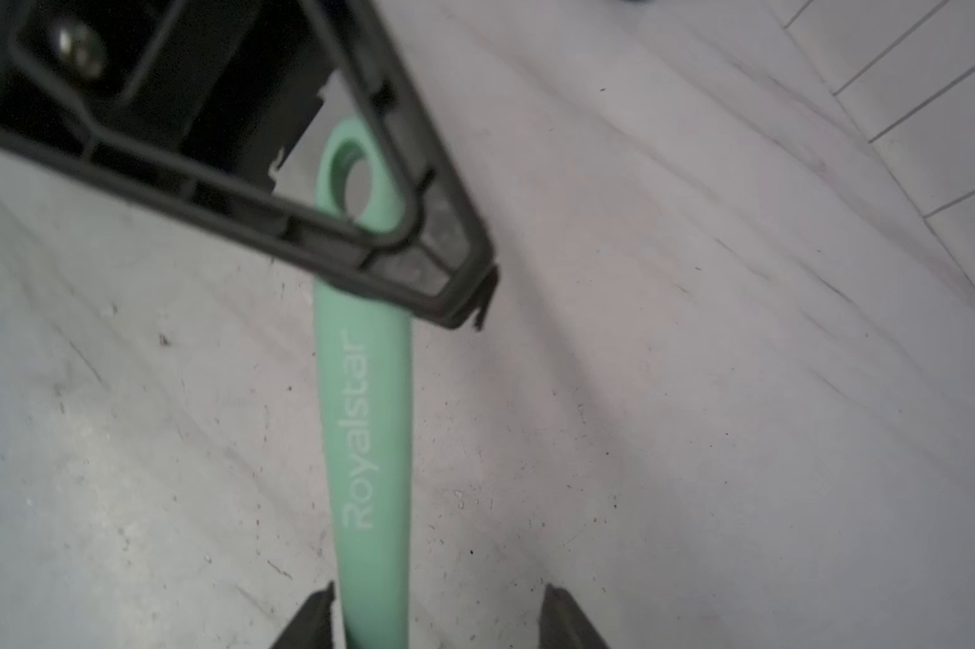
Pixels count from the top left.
Q1. Please report the distance between the lens and the mint green handle at (367,420).
A: 14cm B: 26cm C: 50cm D: 7cm
A1. D

Q2. How do I reposition the tool tip sideways and up or down so it's aimed at the mint green handle at (367,420)?
A: 1cm to the left, 5cm up B: 1cm to the left, 5cm down
A2. A

